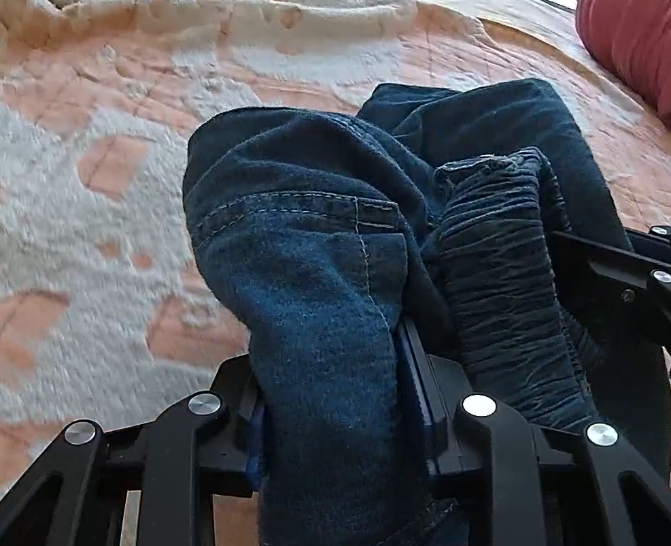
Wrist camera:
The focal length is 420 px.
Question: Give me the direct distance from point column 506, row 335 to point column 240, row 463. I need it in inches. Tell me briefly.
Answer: Between point column 506, row 335 and point column 240, row 463, the distance is 3.2in.

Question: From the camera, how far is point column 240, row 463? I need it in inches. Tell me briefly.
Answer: Point column 240, row 463 sits 2.8in from the camera.

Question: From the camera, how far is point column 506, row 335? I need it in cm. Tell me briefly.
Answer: Measured from the camera, point column 506, row 335 is 11.5cm away.

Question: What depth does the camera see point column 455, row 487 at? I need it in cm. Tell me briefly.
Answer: In this image, the depth of point column 455, row 487 is roughly 7.0cm.

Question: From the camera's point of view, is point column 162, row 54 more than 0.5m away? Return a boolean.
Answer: false

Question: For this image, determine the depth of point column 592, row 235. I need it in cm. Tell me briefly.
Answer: Point column 592, row 235 has a depth from the camera of 13.3cm.

